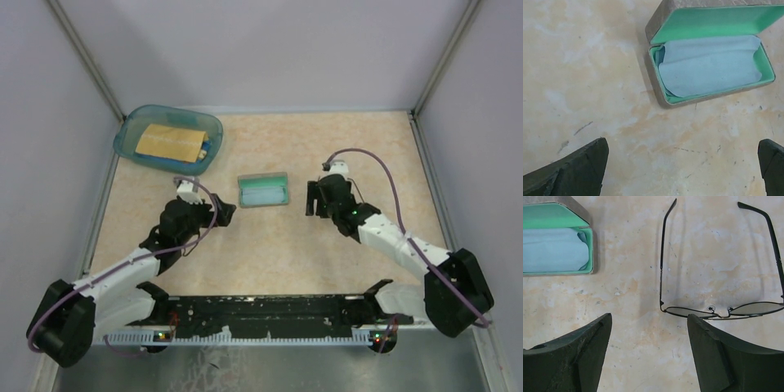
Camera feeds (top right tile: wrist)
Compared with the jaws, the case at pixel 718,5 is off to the right.
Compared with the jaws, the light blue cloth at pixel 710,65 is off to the right.
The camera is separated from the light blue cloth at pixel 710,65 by 30.1 centimetres.
